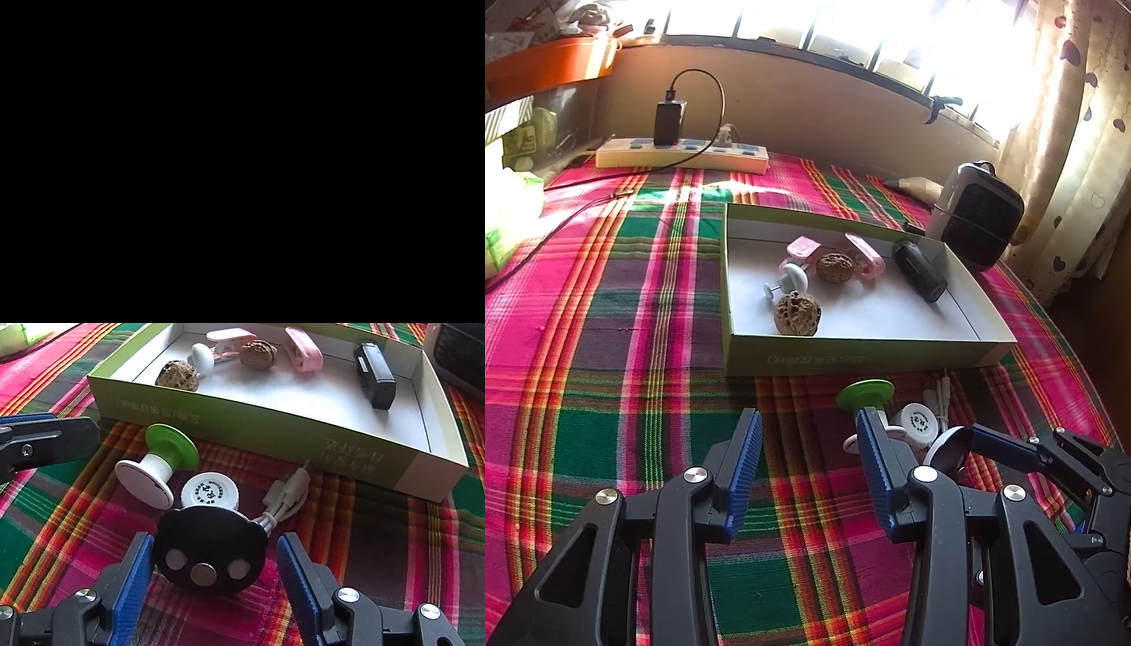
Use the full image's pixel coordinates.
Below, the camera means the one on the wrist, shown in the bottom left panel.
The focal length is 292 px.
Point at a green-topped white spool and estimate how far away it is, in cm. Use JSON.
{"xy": [158, 461], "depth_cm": 14.1}
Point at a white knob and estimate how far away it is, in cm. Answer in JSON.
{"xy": [203, 357], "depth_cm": 20.9}
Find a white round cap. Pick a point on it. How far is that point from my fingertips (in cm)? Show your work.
Where the fingertips would meet: pixel (215, 545), depth ≈ 12.9 cm
White round cap: pixel (210, 493), depth ≈ 13.5 cm
Ahead = object depth − fingertip depth = 13.5 − 12.9 = 0.6 cm
Right of the fingertips ≈ -0.2 cm
Down from the fingertips ≈ -2.4 cm
Total distance = √(ahead² + right² + down²) = √(0.6² + (-0.2)² + (-2.4)²) = 2.5 cm
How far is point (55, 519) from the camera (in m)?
0.149
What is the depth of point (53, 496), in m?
0.159
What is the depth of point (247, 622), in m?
0.112
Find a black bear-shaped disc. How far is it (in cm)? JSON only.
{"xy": [208, 554], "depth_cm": 11.2}
